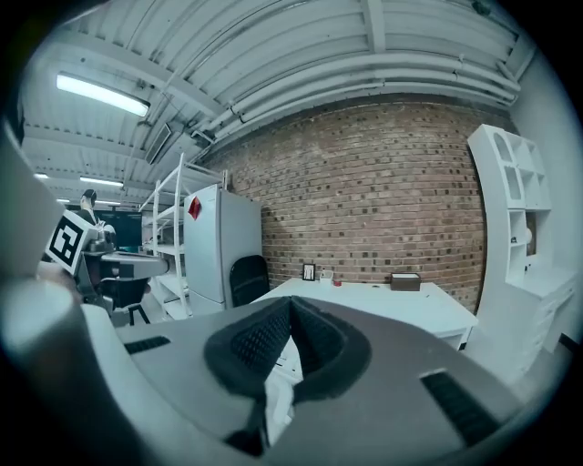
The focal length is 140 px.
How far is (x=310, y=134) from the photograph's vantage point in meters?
1.19

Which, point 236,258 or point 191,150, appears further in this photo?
point 191,150

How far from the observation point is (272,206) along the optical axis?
136.0 centimetres

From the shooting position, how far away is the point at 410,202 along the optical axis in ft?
2.76

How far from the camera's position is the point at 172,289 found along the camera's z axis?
1.13m

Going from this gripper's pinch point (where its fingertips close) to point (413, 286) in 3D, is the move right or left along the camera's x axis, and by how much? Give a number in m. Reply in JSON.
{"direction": "right", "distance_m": 0.810}

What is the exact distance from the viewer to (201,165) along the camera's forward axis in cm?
199.3

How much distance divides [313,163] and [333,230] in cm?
64.0

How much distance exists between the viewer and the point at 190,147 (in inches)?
64.74

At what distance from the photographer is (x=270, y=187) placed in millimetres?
1376

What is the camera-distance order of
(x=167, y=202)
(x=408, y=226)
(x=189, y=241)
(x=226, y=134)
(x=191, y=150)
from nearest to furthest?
(x=408, y=226) < (x=189, y=241) < (x=226, y=134) < (x=191, y=150) < (x=167, y=202)

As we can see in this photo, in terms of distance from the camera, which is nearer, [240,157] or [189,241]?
[189,241]

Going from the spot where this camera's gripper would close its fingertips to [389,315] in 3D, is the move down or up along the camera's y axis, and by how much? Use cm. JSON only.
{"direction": "down", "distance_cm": 36.2}

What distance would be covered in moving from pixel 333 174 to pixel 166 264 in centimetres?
347.5

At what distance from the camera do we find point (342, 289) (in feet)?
2.99

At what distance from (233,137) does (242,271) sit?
1.80 meters

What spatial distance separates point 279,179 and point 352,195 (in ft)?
2.35

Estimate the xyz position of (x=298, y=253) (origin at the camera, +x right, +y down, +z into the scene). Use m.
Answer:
(0.070, 0.206, 1.237)

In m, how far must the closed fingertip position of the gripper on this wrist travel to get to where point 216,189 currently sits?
0.95

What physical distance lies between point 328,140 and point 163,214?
6.142 feet

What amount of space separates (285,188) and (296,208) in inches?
9.28

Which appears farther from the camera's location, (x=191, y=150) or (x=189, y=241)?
(x=191, y=150)

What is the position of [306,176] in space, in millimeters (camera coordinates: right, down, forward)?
(146, -505, 1206)

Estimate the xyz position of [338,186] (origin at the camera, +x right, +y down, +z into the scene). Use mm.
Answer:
(400, -376, 1085)

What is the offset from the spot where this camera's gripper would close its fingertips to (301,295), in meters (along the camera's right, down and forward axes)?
(0.076, 0.378, 0.757)

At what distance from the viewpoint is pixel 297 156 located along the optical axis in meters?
1.25

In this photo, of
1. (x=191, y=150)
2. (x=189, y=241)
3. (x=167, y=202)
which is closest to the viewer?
(x=189, y=241)
